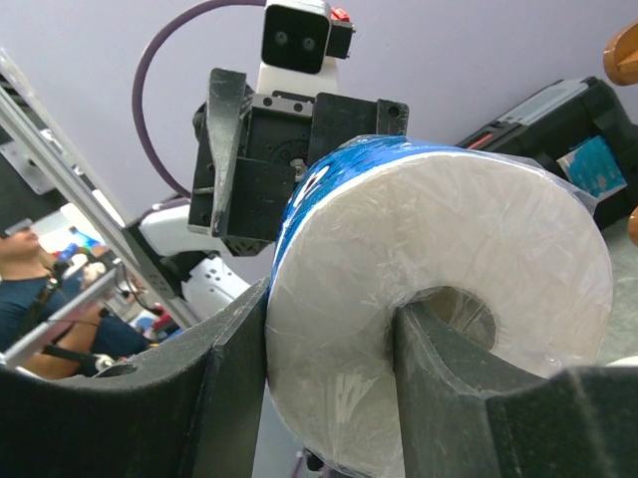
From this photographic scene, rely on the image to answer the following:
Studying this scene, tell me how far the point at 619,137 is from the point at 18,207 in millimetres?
1090

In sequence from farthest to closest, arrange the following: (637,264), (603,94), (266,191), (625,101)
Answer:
(625,101)
(603,94)
(637,264)
(266,191)

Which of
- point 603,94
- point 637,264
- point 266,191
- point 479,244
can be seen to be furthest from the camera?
point 603,94

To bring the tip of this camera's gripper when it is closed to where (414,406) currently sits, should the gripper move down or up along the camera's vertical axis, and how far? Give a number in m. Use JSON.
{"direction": "down", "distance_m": 0.020}

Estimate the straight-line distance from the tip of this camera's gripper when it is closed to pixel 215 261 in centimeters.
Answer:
49.9

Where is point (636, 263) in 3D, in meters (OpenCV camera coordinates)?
(0.419, 0.032, 0.538)

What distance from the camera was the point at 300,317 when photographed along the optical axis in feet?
0.402

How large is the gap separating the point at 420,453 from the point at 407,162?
2.74 inches

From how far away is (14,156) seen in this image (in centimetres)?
90.2

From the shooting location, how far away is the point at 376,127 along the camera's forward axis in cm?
27.5

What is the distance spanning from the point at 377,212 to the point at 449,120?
73.1 cm

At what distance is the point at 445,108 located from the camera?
2.536 ft

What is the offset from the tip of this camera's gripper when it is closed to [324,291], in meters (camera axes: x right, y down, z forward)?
(-0.003, -0.004, -0.029)

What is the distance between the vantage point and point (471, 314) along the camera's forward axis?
12.6 centimetres

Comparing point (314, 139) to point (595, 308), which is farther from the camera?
point (314, 139)

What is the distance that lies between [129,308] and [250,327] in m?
1.029

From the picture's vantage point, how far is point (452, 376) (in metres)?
0.068

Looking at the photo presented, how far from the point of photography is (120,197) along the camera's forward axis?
858 millimetres

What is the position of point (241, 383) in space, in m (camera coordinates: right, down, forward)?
(-0.018, 0.035, 0.106)

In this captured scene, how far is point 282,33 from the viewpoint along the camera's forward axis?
27.9cm

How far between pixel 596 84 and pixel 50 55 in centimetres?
90.0

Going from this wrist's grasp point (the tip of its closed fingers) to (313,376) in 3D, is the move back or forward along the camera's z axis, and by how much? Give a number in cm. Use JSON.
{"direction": "back", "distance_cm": 2.2}

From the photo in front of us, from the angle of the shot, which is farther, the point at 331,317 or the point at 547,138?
the point at 547,138

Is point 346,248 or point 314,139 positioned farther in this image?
point 314,139

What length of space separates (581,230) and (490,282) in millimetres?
30

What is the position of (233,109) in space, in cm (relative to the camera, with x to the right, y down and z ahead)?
(-5.0, -7.6, 25.8)

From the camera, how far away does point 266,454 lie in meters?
0.630
